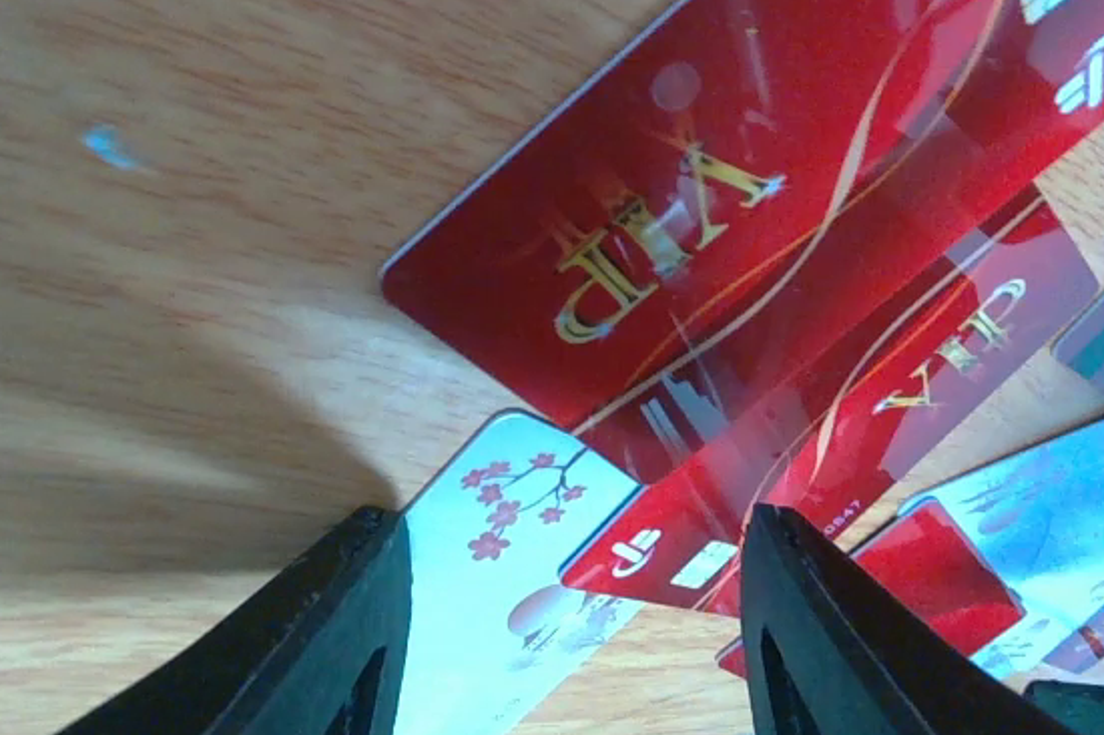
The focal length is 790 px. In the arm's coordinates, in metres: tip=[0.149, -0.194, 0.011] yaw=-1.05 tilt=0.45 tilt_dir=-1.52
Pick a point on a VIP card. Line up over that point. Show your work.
VIP card: pixel (777, 173)
Spot straight below the gripper: (547, 489)
Offset right in the picture ≈ 0.027 m
Offset up in the picture ≈ 0.041 m
Picture right, in the arm's axes = (cos(yaw), sin(yaw)) = (cos(-1.05), sin(-1.05)) = (0.498, -0.867)
Picture up, in the arm's axes = (-sin(yaw), cos(yaw)) = (0.867, 0.498)
Move = offset right · picture right + offset up · picture up = 0.027 · (0.498, -0.867) + 0.041 · (0.867, 0.498) = (0.049, -0.003) m
Target = tip + move = (0.149, -0.194) + (0.049, -0.003) = (0.198, -0.197) m
Length of the move = √(0.049² + (-0.003)²) = 0.049 m
Already lined up (within 0.02 m)? 0.049 ≥ 0.02, so no
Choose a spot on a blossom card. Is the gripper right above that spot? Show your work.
Blossom card: pixel (504, 599)
Spot straight below the gripper: (547, 489)
Offset right in the picture ≈ -0.007 m
Offset up in the picture ≈ -0.022 m
Picture right, in the arm's axes = (cos(yaw), sin(yaw)) = (cos(-1.05), sin(-1.05)) = (0.498, -0.867)
Picture up, in the arm's axes = (-sin(yaw), cos(yaw)) = (0.867, 0.498)
Move = offset right · picture right + offset up · picture up = -0.007 · (0.498, -0.867) + (-0.022) · (0.867, 0.498) = (-0.023, -0.005) m
Target = tip + move = (0.149, -0.194) + (-0.023, -0.005) = (0.126, -0.199) m
Length of the move = √((-0.023)² + (-0.005)²) = 0.024 m
Lined up (within 0.02 m)? 0.024 ≥ 0.02, so no
